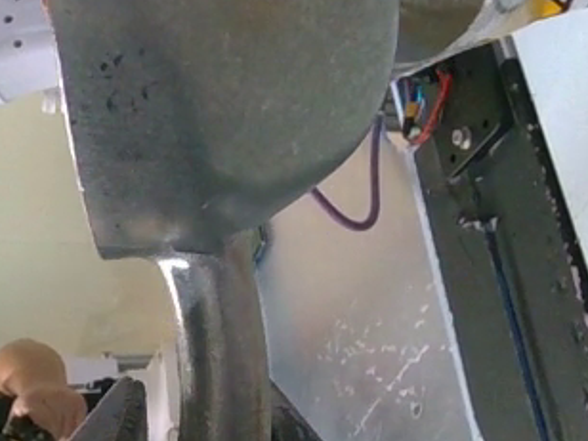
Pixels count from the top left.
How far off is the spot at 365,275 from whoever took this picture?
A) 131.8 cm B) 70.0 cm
B) 70.0 cm
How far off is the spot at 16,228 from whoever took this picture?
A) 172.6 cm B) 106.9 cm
A) 172.6 cm
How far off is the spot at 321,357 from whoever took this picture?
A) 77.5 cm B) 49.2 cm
A) 77.5 cm
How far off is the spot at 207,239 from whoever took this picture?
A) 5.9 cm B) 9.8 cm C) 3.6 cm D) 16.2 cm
B) 9.8 cm
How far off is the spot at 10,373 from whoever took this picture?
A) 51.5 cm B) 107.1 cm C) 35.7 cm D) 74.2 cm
B) 107.1 cm
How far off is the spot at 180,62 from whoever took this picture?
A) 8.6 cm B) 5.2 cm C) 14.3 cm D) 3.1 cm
A) 8.6 cm
